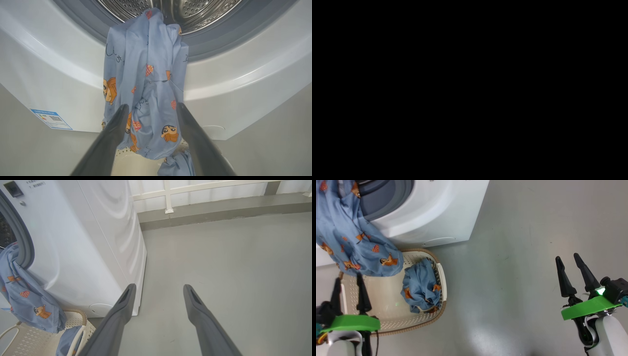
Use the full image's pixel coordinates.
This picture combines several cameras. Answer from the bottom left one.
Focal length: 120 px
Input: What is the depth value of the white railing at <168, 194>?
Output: Roughly 92.5 centimeters from the viewpoint.
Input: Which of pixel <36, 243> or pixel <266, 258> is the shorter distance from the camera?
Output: That's pixel <36, 243>.
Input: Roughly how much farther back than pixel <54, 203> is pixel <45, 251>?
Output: 8.6 centimeters.
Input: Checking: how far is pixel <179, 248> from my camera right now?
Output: Approximately 76.6 centimeters.
